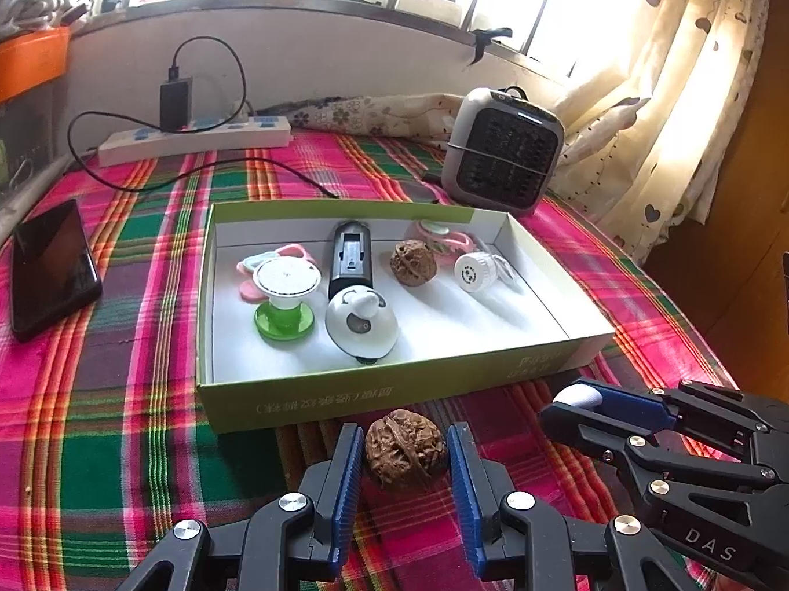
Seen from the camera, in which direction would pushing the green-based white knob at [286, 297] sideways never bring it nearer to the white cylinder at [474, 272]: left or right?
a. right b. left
b. left
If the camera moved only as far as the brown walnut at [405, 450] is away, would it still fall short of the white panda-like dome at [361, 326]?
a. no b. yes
b. yes
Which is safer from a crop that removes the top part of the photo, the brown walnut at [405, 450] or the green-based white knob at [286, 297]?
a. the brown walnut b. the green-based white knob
a. the brown walnut
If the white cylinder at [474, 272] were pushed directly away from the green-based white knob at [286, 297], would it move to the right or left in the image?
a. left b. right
b. right
